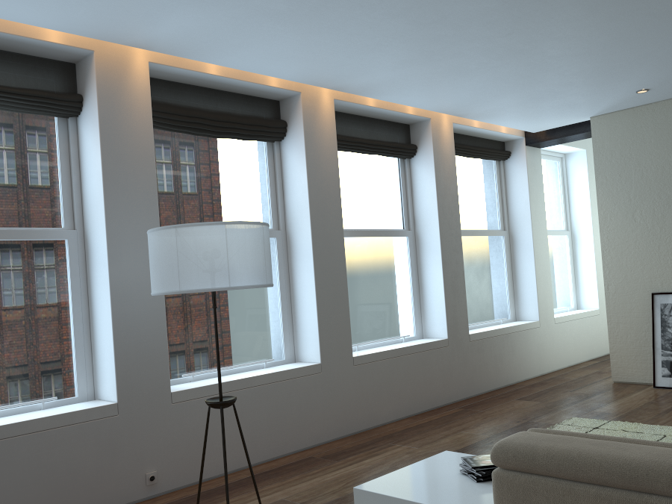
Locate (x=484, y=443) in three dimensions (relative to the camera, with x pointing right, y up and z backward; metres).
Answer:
(1.17, -1.51, -5.18)

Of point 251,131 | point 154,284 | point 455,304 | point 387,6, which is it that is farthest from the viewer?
point 455,304

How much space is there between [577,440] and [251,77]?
12.8ft

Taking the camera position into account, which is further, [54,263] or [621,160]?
[621,160]

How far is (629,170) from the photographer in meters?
7.22

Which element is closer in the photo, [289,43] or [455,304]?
[289,43]

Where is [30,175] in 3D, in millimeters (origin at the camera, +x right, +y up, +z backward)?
(-2029, 505, -4408)

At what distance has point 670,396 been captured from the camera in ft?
21.1

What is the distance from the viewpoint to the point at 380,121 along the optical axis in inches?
271

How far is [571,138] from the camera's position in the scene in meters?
8.16

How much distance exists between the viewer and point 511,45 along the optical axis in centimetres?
491

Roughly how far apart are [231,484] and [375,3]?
10.9 feet

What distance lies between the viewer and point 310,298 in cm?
569

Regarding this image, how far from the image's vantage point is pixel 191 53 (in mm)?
4578

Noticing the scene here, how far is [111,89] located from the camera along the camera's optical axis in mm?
4472

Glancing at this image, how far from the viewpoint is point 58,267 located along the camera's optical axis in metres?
4.45

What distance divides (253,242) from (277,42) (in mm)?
1605

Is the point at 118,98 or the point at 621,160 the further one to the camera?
the point at 621,160

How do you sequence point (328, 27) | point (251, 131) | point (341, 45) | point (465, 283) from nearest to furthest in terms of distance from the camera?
point (328, 27)
point (341, 45)
point (251, 131)
point (465, 283)

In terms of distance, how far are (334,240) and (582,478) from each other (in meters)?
3.76

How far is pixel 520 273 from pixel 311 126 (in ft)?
13.1

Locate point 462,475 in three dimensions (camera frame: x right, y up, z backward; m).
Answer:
(0.73, -1.30, -3.82)

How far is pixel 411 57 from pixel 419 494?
313cm
